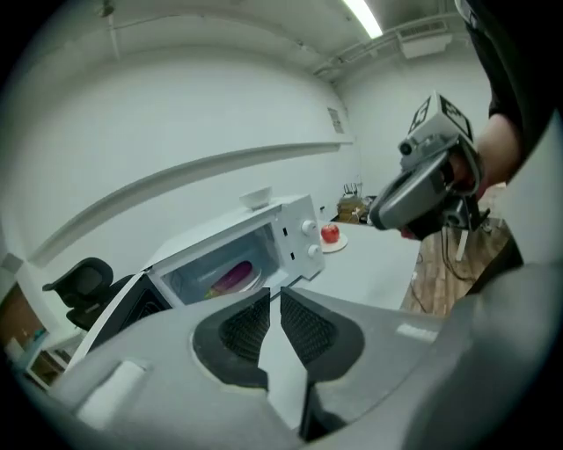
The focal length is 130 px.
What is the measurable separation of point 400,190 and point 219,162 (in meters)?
1.427

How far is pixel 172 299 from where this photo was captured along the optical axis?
219mm

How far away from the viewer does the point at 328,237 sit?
54.0 cm

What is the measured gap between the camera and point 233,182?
1.305 m

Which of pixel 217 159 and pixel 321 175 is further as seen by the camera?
pixel 321 175

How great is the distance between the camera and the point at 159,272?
8.03 inches

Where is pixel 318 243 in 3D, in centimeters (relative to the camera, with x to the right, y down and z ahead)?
(11.4, 5.7, 38.0)

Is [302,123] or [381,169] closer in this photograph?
[302,123]

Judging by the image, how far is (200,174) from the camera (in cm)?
110.1

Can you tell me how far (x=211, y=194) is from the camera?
118.8 cm

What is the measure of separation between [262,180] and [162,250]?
135.1cm

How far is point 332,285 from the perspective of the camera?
358mm

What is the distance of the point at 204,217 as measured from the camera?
1.171m

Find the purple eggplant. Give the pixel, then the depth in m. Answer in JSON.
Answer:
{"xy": [233, 275], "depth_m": 0.391}

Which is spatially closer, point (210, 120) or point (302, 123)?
point (210, 120)

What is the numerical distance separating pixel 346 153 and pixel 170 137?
125.81 inches

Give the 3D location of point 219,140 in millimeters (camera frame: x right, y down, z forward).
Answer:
(-565, -794, 1080)

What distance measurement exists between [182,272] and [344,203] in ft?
8.969
